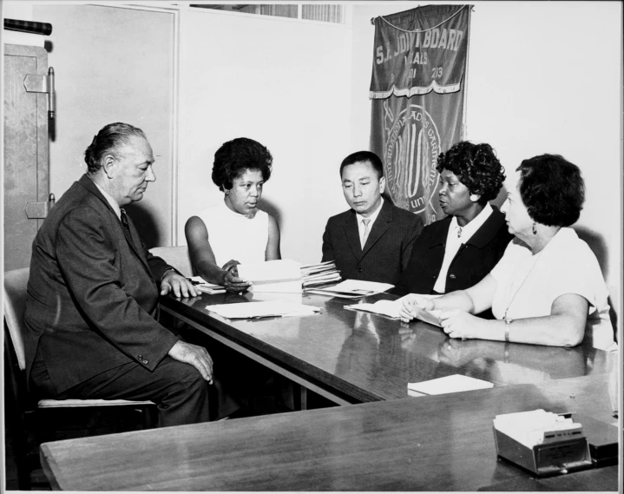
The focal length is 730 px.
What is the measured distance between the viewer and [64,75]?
4500 millimetres

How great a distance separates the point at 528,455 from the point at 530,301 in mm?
1478

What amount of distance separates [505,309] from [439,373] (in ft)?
2.77

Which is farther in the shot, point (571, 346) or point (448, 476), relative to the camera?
point (571, 346)

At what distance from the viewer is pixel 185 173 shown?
4.96 m

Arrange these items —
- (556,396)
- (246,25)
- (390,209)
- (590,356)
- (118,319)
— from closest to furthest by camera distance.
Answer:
1. (556,396)
2. (590,356)
3. (118,319)
4. (390,209)
5. (246,25)

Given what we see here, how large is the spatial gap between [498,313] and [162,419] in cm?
132

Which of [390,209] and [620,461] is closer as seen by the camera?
[620,461]

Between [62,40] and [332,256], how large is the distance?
214 cm

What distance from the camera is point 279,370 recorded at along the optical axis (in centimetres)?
231

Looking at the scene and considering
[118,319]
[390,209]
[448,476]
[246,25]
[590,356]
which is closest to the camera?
[448,476]

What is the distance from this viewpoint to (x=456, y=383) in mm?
1836

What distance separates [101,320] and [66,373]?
0.23 metres

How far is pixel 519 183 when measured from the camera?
2684 millimetres

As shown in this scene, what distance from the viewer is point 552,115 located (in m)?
3.75

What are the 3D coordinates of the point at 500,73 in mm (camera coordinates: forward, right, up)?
(4098, 1055, 973)

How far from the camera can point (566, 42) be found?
363 cm

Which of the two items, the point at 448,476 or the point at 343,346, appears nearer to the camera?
the point at 448,476

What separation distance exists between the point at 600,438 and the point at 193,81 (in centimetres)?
419

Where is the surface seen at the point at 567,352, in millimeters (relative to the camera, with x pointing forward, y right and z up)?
(2197, 767, -318)

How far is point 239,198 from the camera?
388cm

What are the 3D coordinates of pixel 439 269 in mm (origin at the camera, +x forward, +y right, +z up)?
(3545, 618, -109)

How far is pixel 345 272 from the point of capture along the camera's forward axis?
158 inches
